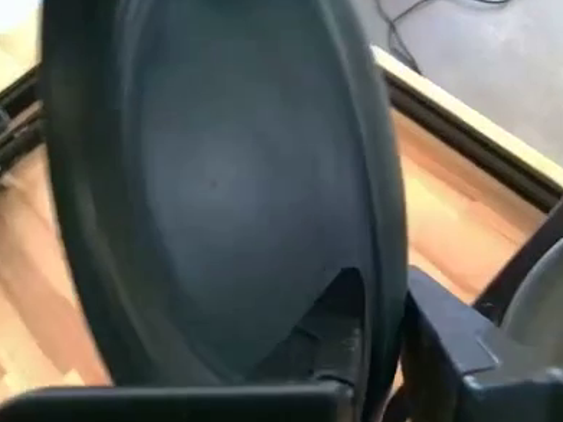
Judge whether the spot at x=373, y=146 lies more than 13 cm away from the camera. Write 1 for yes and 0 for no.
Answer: 0
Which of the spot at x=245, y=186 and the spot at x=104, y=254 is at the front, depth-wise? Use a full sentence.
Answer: Between the spot at x=245, y=186 and the spot at x=104, y=254, the one that comes first in depth is the spot at x=245, y=186.
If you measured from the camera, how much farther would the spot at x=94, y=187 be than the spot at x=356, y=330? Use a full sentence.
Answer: The additional distance from the camera to the spot at x=94, y=187, beyond the spot at x=356, y=330, is 12.4 cm.
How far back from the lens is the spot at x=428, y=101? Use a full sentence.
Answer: The z-distance from the camera to the spot at x=428, y=101 is 42.3 cm.
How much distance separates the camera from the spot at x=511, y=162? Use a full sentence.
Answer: From the lens, the spot at x=511, y=162 is about 38.4 cm away.
